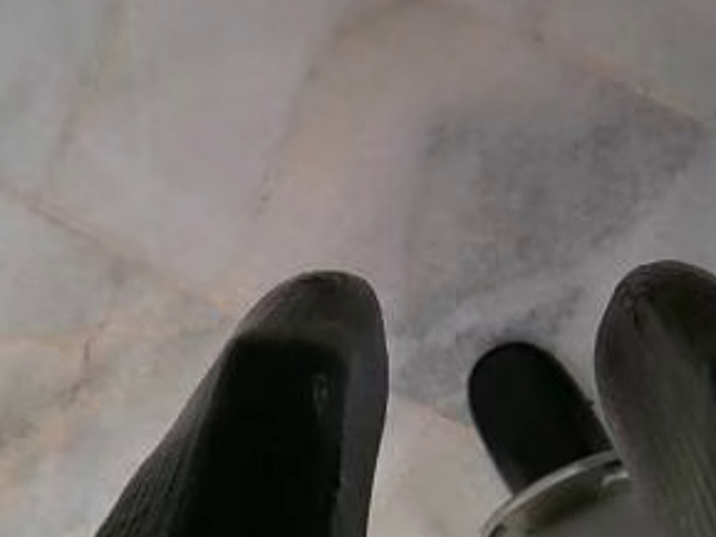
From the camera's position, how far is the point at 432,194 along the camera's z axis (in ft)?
2.222

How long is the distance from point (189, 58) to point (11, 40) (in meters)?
0.132

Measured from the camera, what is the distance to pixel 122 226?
709mm

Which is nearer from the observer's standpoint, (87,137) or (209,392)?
(209,392)

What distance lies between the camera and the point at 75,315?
71.2 centimetres

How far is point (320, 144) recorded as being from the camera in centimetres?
69.0

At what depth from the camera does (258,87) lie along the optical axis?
0.698 m

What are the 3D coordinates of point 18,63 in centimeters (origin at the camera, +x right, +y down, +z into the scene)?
(-24.0, -14.6, 72.7)

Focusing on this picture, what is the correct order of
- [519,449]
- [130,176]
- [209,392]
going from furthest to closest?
[130,176] > [519,449] > [209,392]

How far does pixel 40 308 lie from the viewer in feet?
2.350

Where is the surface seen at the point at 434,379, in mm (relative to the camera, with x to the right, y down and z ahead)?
(52, 75, 673)

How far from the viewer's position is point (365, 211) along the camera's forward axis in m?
0.684

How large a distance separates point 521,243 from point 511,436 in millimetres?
129

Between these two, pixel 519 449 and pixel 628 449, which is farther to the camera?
pixel 519 449

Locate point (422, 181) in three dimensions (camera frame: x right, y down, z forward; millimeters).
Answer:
(44, -58, 679)

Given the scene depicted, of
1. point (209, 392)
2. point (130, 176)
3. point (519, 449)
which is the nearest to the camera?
point (209, 392)

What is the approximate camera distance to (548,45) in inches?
26.35

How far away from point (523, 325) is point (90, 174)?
317mm

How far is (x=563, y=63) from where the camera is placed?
66.7 cm

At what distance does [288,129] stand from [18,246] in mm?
207

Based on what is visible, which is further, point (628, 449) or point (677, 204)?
point (677, 204)

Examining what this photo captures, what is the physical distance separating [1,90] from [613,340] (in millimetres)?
702

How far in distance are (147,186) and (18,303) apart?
4.78 inches
